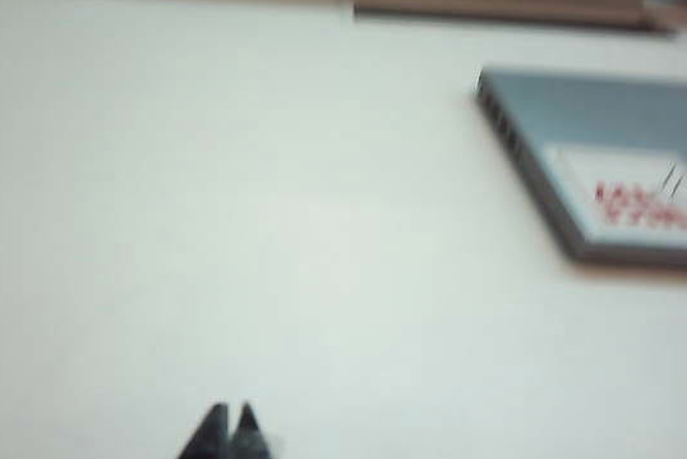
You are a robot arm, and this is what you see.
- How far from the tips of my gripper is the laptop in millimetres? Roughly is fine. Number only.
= 377
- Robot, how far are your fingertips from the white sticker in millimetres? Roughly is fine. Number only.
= 331
